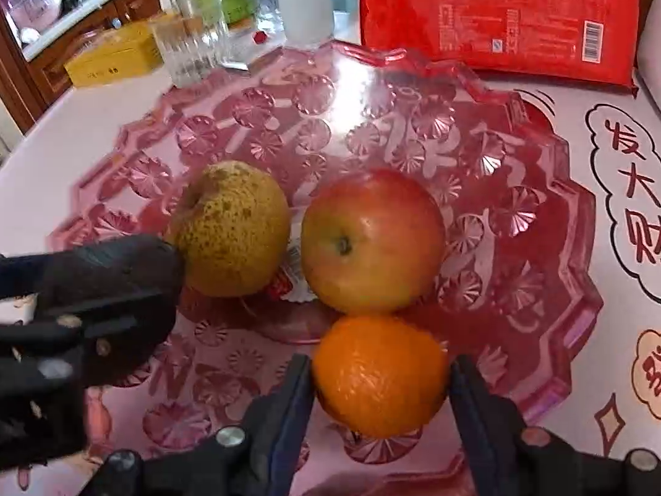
Prompt: Which direction, right or left, would a camera pan that heads toward the yellow tissue box at [120, 54]?
Response: left

Prompt: Is a right pan the correct fix for the yellow tissue box at [120, 54] being off-centre?
Response: no

